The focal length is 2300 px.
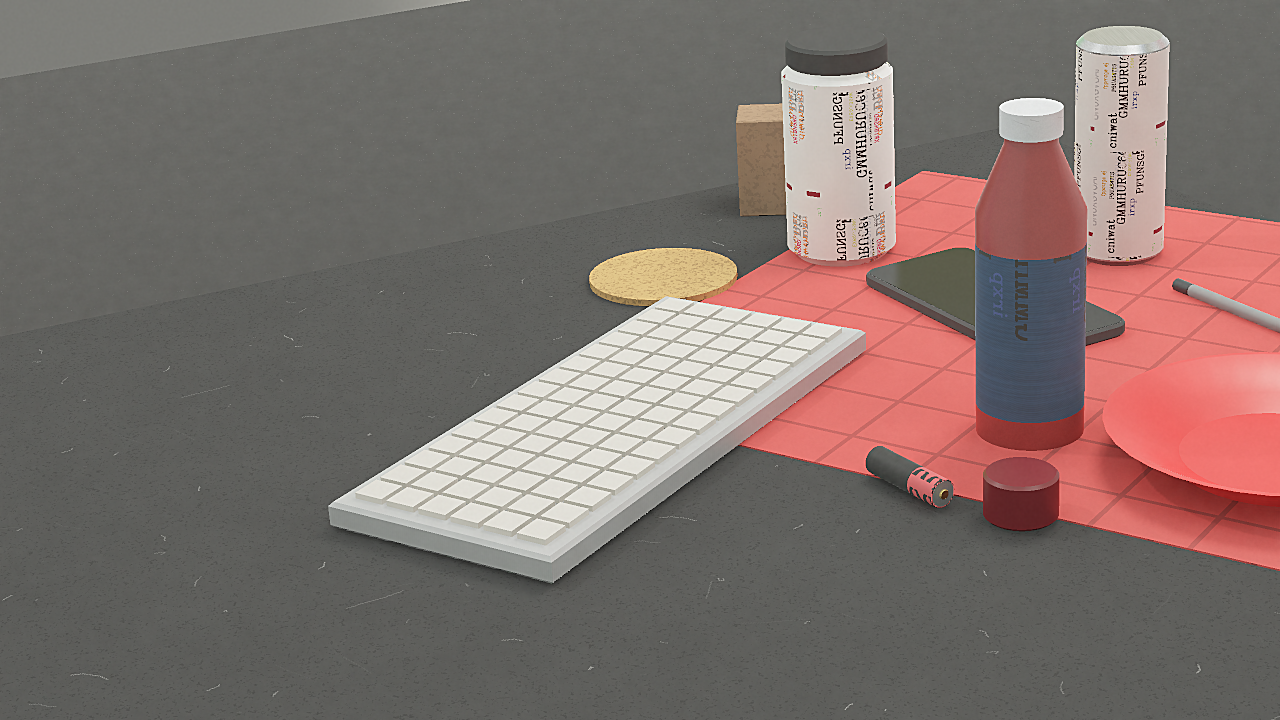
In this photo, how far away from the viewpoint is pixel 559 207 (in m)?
4.35

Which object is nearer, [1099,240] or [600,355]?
[600,355]

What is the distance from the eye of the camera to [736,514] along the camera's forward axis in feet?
3.58

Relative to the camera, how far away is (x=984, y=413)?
1142mm

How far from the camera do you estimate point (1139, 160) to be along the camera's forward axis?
52.50 inches

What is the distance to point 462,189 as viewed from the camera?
14.731 ft

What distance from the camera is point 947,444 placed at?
1146 mm

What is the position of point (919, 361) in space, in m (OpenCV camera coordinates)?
(0.152, 0.001, 1.246)

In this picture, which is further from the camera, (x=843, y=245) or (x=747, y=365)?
(x=843, y=245)

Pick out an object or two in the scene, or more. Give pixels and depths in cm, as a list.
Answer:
- jar (839,145): 135.4 cm
- can (1122,141): 132.9 cm

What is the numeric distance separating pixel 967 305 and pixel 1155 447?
0.700ft

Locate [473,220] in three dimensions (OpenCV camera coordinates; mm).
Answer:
(-312, -262, 4312)

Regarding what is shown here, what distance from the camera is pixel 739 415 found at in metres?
1.16

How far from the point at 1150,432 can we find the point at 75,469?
543mm

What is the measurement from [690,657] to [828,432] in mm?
231

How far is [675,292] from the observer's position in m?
1.35

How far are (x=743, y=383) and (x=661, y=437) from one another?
76 mm

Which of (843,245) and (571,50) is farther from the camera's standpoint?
(571,50)
